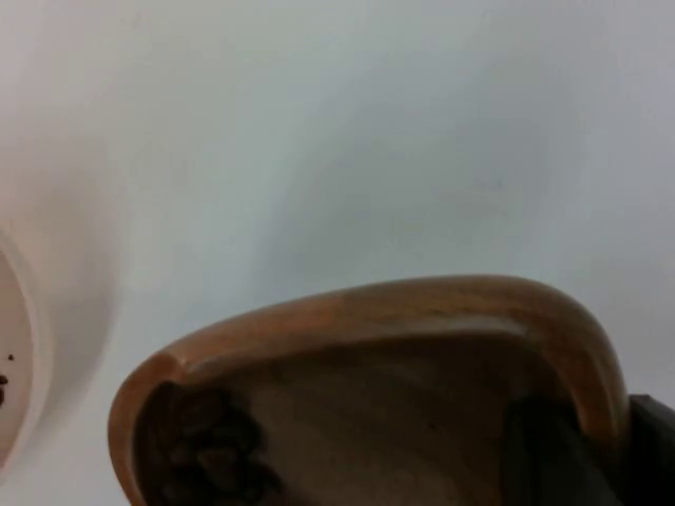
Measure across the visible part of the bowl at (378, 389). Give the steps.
Real span ≈ 9.2 cm
Opposite edges: (118, 392), (624, 389)
Apparent span = √((624 − 118)² + (392 − 389)²) = 506 px
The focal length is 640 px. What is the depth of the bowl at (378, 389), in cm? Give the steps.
Depth = focal length × real span / apparent span = 640 × 9.2 / 506 = 11.6 cm
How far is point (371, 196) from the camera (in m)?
0.294
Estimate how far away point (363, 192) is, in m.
0.295
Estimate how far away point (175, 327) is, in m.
0.290
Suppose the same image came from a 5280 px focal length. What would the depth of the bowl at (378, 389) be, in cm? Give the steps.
Depth = focal length × real span / apparent span = 5280 × 9.2 / 506 = 96.0 cm
